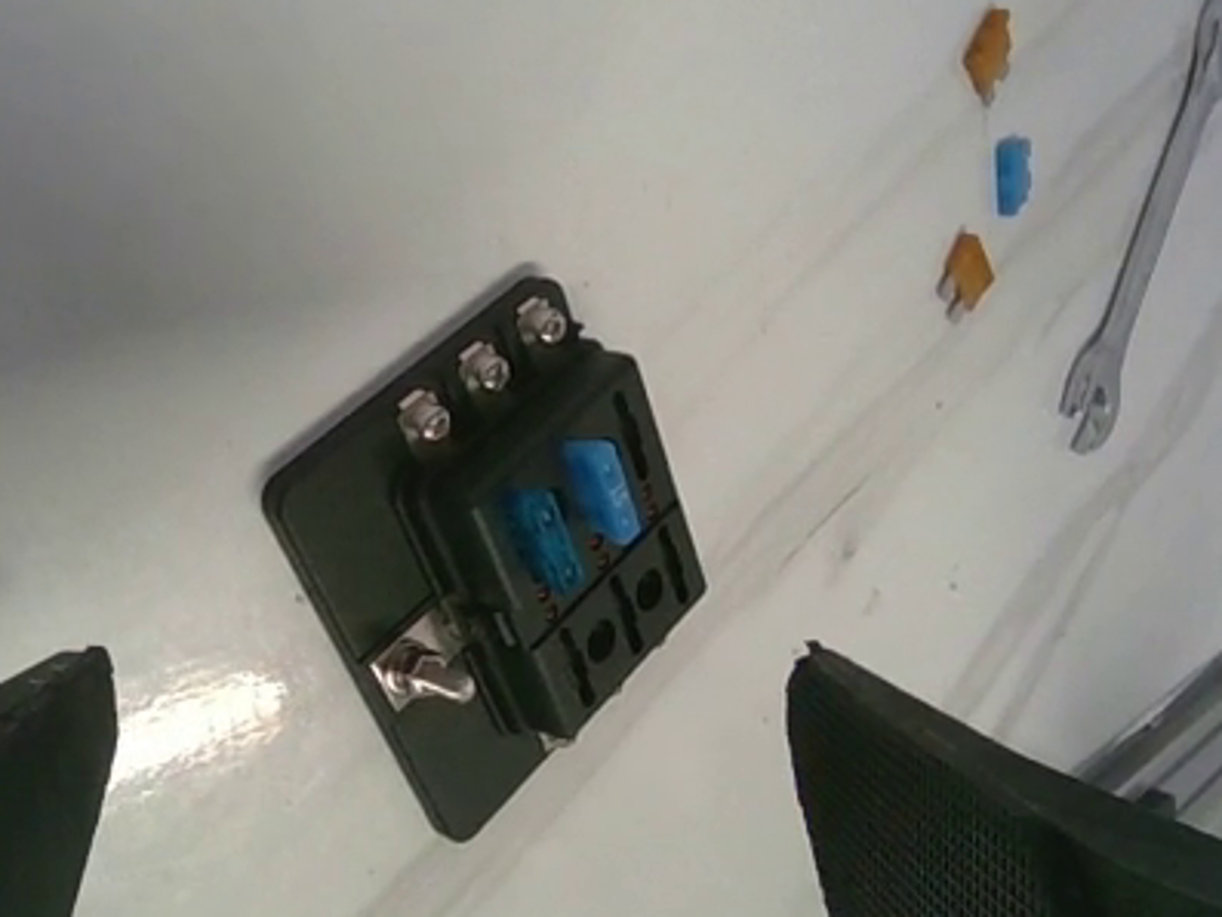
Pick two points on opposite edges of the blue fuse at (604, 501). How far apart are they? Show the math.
Actual size ~ 1.9 cm
Endpoints: (585, 442), (619, 544)
Apparent size = sqrt((619 - 585)**2 + (544 - 442)**2) = 108 px
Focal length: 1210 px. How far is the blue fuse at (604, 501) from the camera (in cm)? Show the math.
Depth = focal length * actual size / apparent size = 1210 * 1.9 / 108 = 21.3 cm
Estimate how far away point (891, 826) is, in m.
0.115
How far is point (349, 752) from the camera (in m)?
0.212
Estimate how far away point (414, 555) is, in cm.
20.5
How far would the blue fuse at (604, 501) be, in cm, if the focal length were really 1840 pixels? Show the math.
Depth = focal length * actual size / apparent size = 1840 * 1.9 / 108 = 32.4 cm
